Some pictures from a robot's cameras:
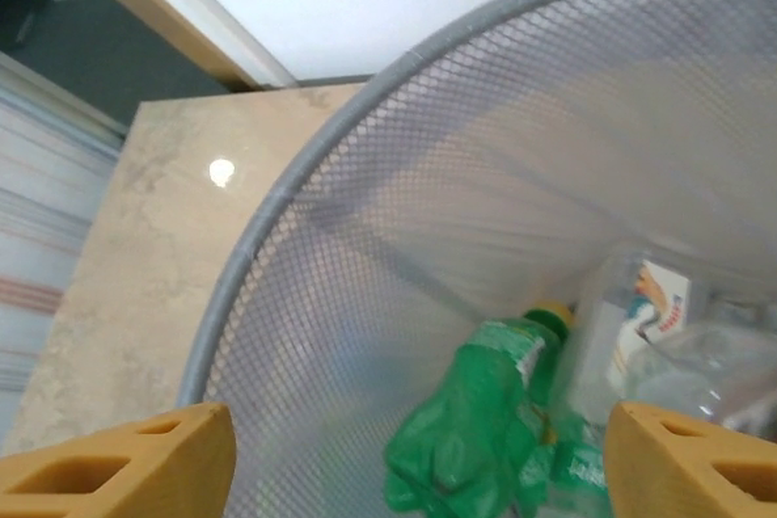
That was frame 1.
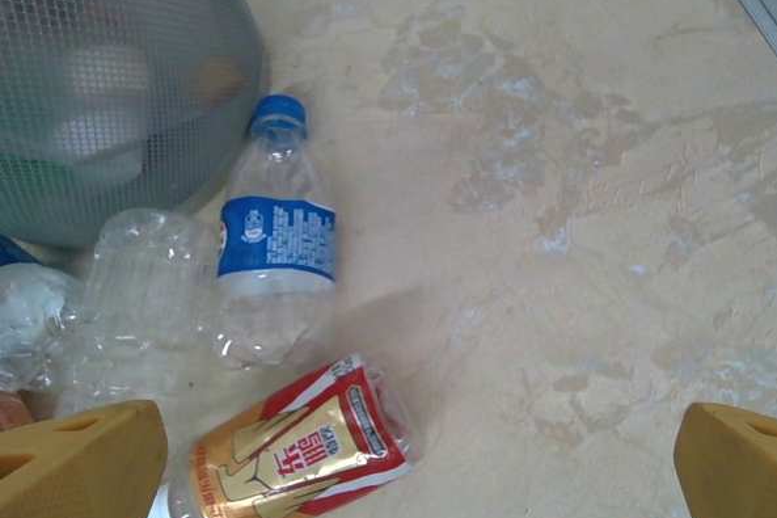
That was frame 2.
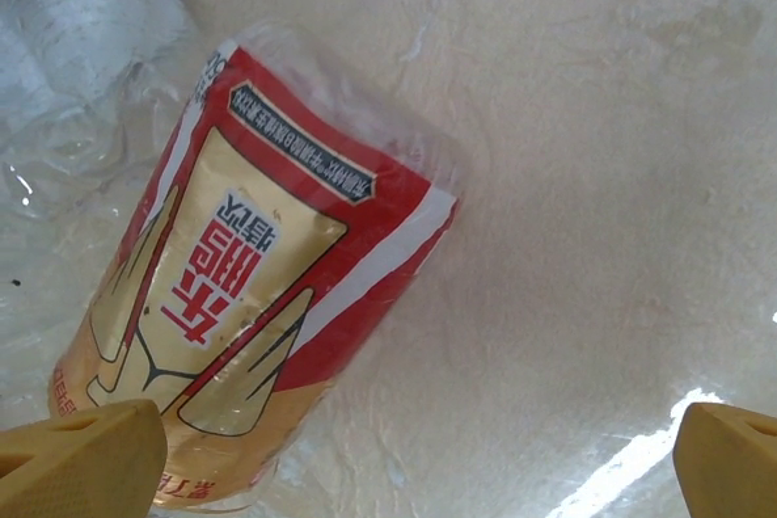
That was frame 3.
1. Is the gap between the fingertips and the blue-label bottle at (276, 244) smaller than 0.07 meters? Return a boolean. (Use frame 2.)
false
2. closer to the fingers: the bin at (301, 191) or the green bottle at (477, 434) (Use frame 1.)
bin
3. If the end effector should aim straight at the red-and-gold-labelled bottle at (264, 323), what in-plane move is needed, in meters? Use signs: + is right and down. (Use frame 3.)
(-0.029, -0.015)
